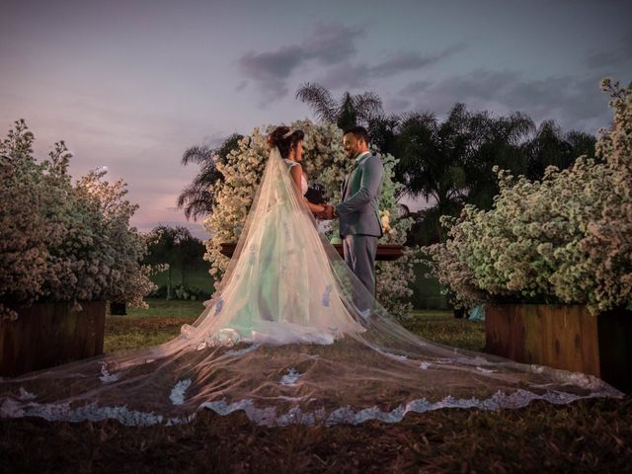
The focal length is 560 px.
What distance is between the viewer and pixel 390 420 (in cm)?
328

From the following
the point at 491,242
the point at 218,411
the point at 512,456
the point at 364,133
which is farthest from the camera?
the point at 364,133

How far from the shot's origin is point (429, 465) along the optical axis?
8.55 ft

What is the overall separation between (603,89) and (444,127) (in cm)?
2489

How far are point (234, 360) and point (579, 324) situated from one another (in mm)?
2744

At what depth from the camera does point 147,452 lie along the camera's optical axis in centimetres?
280

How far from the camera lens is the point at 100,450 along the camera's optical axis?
9.15ft

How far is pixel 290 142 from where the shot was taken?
7.34 m

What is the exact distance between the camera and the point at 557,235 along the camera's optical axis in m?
4.53

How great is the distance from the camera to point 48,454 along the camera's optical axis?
2.70m

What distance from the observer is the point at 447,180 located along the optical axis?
85.7ft

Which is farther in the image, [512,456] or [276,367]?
[276,367]

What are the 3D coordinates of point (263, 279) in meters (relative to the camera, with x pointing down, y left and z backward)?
(0.47, 0.58, -6.11)

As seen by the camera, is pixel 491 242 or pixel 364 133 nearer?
pixel 491 242

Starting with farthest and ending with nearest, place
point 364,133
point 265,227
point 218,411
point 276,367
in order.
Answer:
1. point 364,133
2. point 265,227
3. point 276,367
4. point 218,411

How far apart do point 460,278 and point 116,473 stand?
14.2 ft

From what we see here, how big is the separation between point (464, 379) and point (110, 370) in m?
2.85

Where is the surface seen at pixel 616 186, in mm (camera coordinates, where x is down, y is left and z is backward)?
(-370, -2188, -4047)

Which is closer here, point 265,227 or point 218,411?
point 218,411

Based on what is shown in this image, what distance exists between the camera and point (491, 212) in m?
5.68

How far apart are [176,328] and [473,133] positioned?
21048 mm

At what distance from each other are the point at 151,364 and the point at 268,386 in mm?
1301

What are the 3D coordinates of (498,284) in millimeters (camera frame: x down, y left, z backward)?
(468, -1781, -5438)
